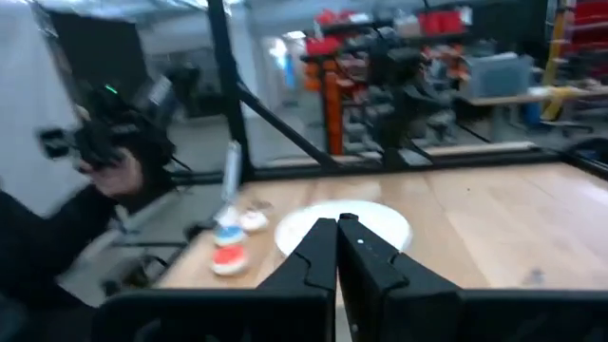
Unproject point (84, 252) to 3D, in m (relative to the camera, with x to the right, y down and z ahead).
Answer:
(-0.521, 0.187, 0.717)

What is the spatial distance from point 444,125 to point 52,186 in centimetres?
264.6

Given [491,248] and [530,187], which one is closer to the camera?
[491,248]

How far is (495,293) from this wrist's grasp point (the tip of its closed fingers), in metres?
0.07

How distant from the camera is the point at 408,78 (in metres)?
0.51

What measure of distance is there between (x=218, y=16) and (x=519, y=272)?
0.69 m

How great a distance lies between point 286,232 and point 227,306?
44.0 cm

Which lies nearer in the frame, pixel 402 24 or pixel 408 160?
pixel 408 160

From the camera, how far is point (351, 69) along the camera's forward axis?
2.12 metres

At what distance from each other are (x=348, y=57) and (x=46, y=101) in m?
2.04

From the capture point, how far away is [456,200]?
53.7 centimetres

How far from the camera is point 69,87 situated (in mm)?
2119

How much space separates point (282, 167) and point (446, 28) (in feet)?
5.69

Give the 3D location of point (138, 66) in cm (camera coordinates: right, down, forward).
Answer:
(-147.7, -94.3, 269.8)

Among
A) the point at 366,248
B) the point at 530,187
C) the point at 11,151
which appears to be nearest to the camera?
the point at 366,248

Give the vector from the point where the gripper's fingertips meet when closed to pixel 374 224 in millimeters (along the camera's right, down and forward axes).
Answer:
(94, 60, 356)

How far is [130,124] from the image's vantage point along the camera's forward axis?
2.155 feet

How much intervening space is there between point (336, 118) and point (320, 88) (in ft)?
1.03

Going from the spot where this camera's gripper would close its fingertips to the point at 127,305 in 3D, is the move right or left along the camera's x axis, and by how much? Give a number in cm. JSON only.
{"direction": "left", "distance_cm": 3.0}

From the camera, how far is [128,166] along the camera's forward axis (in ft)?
2.11

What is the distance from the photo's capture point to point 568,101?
1891 millimetres

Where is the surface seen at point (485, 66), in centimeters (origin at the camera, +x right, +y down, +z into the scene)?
(113.4, -66.4, 191.6)

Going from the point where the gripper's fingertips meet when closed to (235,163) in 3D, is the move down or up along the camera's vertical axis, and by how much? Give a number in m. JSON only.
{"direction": "up", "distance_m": 0.039}

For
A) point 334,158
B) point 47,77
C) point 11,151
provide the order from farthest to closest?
point 47,77
point 11,151
point 334,158

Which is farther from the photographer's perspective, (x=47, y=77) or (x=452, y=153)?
(x=47, y=77)

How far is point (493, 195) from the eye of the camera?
21.16 inches

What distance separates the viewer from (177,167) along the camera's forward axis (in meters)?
0.83
